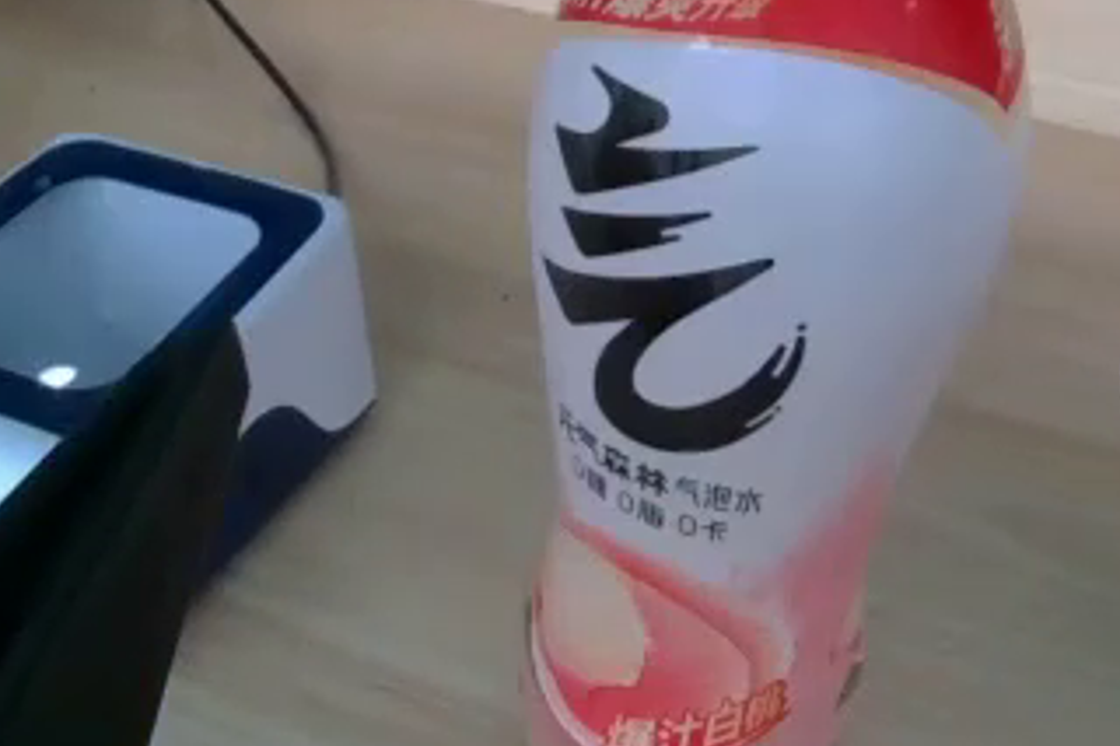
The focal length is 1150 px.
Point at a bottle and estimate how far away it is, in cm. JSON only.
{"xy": [782, 106], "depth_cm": 11.8}
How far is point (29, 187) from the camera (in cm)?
29.4
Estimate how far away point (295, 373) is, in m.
0.284
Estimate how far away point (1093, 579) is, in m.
0.299
